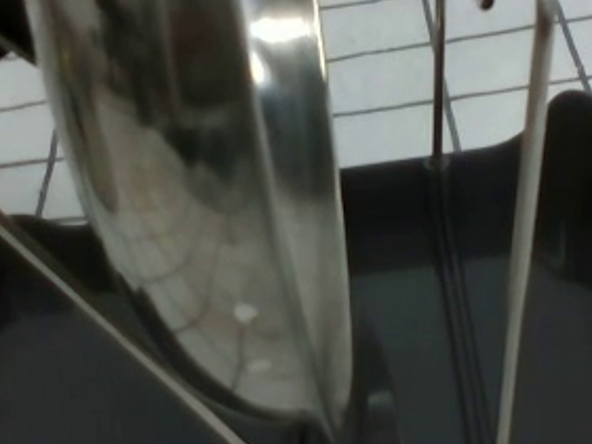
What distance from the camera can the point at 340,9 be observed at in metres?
0.54

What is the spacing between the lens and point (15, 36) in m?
0.29

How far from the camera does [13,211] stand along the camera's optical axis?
0.46 meters

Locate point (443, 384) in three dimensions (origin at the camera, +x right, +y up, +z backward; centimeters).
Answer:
(4.2, -4.6, -36.3)

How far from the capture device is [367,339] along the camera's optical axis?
381 mm

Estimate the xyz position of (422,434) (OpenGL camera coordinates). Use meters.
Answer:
(0.035, -0.059, -0.349)

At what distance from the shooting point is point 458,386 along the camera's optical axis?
1.187ft

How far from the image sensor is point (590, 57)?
0.49m

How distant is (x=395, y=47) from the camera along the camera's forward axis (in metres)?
0.51

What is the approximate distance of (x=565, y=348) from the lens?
36.9 centimetres

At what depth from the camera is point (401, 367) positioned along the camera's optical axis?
0.37 m
